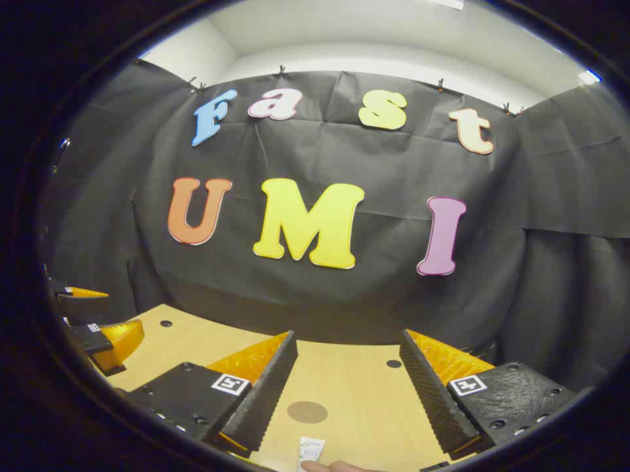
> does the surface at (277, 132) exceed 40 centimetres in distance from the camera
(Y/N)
Y.
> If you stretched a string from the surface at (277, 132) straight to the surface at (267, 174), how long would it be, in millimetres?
210 millimetres.
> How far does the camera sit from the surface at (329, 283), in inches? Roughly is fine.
29 inches.
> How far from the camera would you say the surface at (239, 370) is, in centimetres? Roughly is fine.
8 centimetres.
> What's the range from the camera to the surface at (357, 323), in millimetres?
723 millimetres.
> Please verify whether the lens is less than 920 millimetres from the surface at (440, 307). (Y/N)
Y.
